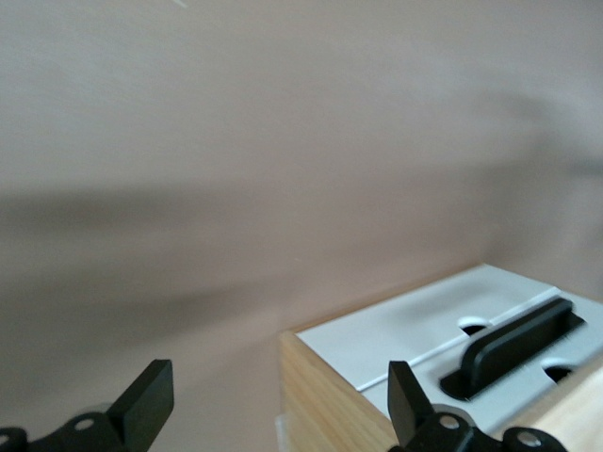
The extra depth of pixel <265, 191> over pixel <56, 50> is 10 cm.
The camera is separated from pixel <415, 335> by 37 cm.
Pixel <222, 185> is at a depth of 30 cm.
